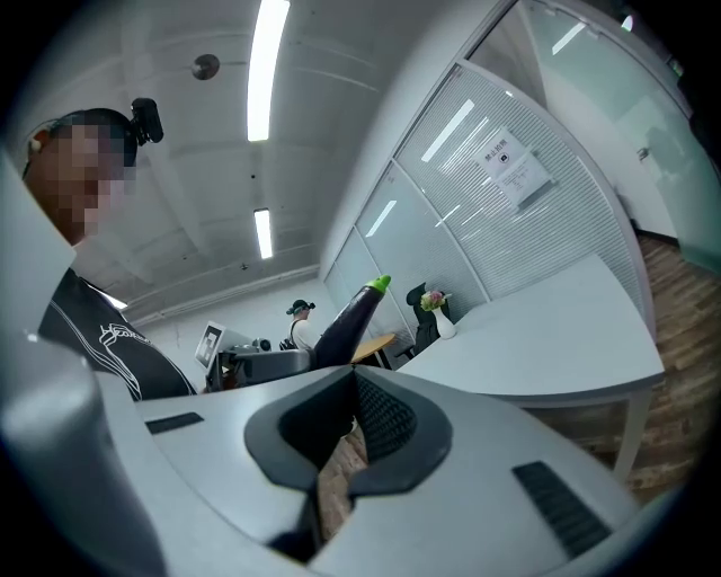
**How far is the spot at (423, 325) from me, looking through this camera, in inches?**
68.1 in or so.

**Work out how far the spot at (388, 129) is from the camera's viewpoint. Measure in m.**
It's about 1.512 m away.

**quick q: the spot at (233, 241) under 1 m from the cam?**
no

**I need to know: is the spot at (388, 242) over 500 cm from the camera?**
no

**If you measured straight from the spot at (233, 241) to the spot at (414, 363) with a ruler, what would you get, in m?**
About 4.327 m.

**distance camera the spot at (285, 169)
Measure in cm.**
It's 259.2 cm away.

